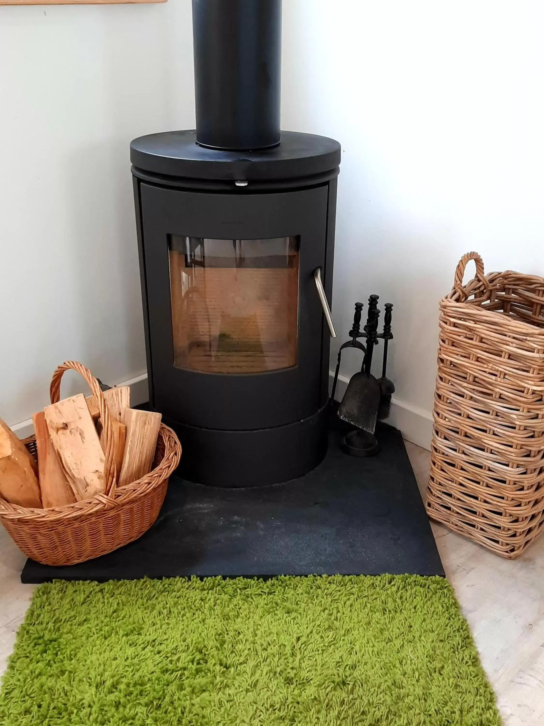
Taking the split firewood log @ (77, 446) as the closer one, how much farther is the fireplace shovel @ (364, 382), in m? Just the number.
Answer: 0.34
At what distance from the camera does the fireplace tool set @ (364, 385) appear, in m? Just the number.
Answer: 2.49
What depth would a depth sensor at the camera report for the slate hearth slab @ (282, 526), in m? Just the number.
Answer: 2.28
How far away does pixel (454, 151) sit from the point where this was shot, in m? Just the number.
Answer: 2.32
